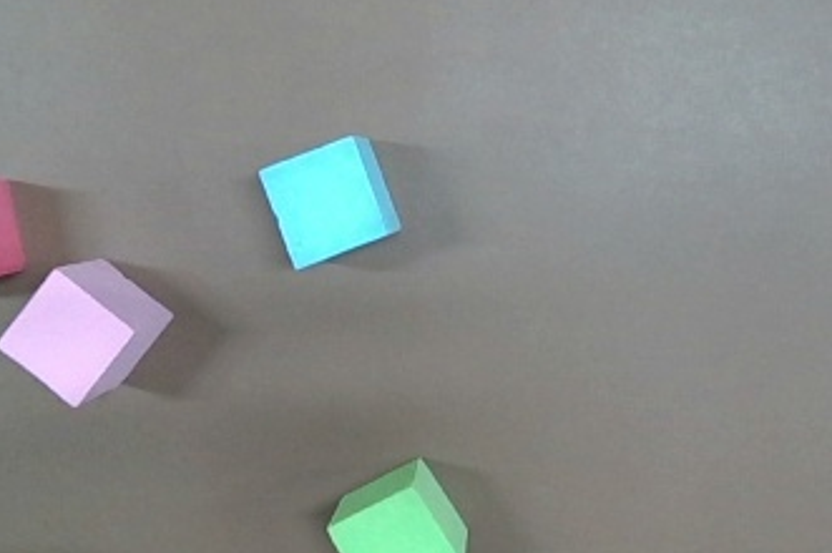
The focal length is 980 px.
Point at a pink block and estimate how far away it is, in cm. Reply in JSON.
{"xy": [91, 325], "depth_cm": 55.9}
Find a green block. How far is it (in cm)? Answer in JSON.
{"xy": [398, 529], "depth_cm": 57.3}
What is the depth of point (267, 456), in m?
0.632
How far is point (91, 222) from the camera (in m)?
0.618
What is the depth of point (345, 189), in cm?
55.8
